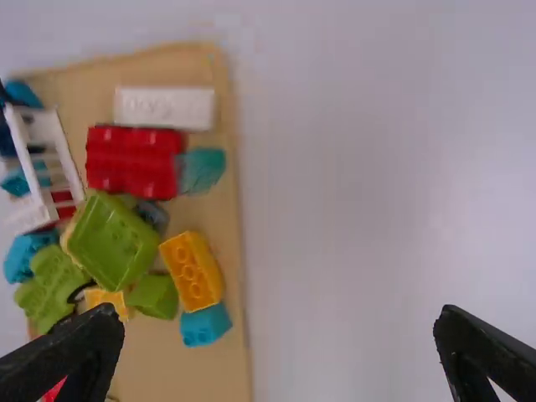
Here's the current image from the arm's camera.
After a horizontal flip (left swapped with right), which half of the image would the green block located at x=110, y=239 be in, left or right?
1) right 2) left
1)
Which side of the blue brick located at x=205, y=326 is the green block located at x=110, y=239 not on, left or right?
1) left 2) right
2)
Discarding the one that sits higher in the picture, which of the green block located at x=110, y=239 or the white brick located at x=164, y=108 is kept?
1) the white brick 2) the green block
2)
